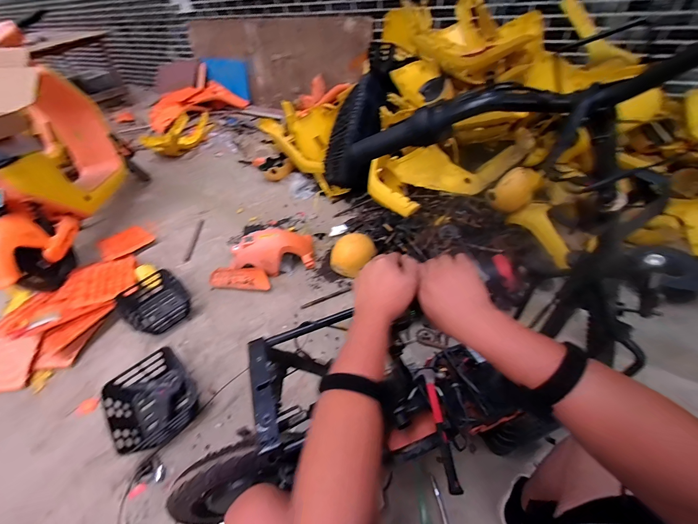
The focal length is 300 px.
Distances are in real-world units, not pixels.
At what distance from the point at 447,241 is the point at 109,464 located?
1.679 meters

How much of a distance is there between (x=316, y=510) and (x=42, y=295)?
7.856 feet

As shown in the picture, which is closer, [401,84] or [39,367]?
[39,367]

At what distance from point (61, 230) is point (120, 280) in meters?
0.566

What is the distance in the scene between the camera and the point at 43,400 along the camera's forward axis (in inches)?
51.76

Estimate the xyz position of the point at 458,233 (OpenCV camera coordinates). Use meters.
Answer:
(0.583, -0.152, 1.597)

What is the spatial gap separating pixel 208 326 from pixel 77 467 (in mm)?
665

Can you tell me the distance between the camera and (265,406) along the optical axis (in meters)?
0.508

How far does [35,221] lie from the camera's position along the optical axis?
1.663 metres

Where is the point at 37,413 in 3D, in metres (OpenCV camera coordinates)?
(-1.327, 0.644, 1.278)

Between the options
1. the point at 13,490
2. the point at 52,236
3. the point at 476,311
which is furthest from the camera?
the point at 52,236

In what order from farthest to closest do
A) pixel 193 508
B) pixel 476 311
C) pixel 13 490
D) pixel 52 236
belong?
1. pixel 52 236
2. pixel 13 490
3. pixel 193 508
4. pixel 476 311

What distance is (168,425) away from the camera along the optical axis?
1103 millimetres

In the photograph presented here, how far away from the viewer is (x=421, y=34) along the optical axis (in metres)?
2.338

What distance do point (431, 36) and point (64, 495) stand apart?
3231mm

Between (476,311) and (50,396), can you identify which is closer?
(476,311)

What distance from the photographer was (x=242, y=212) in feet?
7.576

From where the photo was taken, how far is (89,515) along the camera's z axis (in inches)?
38.31

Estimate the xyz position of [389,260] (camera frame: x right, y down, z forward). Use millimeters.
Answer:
(60, -2, 440)

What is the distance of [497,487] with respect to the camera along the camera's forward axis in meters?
0.959

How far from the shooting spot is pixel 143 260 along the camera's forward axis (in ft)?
6.488

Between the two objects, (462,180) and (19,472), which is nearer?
(19,472)

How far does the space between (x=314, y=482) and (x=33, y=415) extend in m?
1.718
